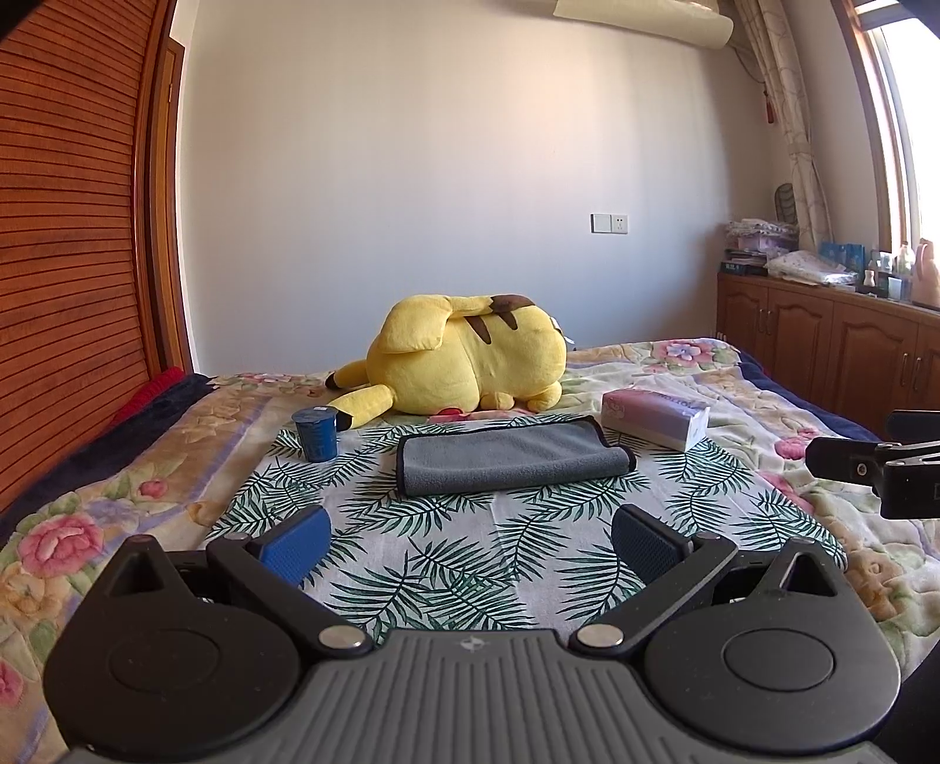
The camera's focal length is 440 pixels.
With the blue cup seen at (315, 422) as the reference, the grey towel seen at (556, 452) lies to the right in the picture.
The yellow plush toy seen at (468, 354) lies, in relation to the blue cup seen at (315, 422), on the right side of it in the image.
